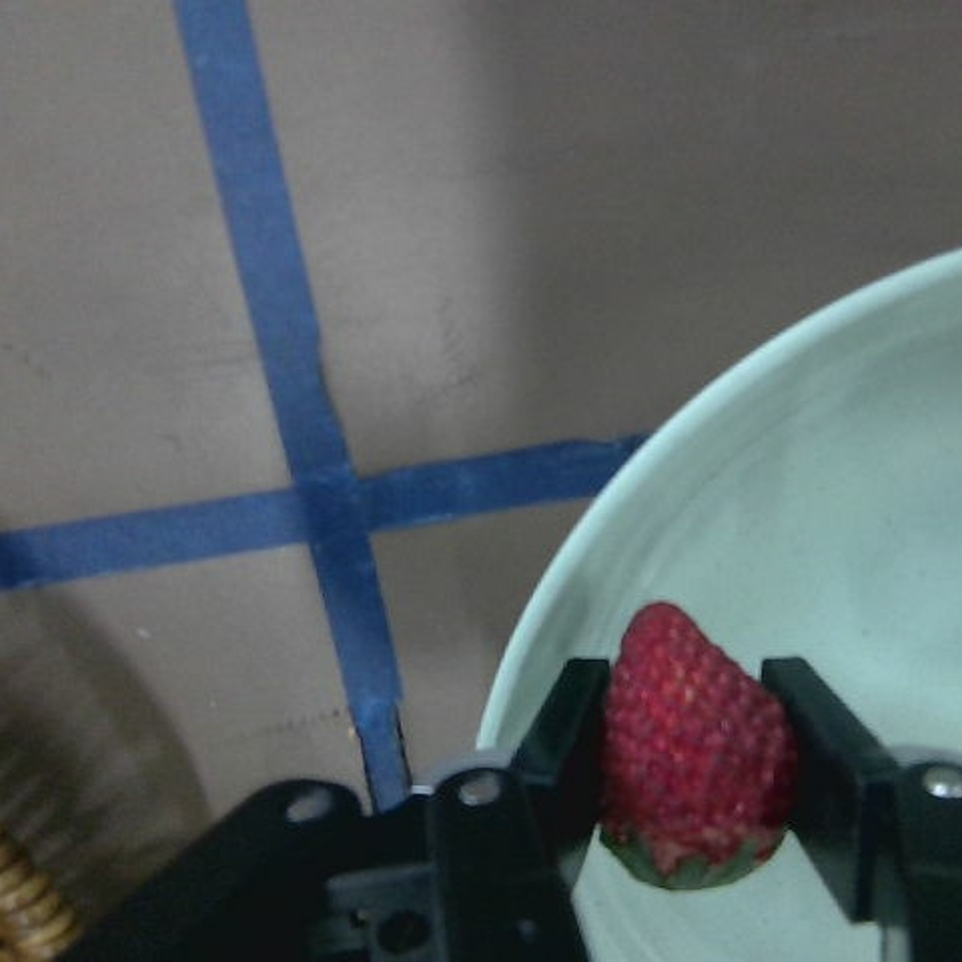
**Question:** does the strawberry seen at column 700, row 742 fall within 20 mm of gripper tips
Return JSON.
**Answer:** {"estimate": false}

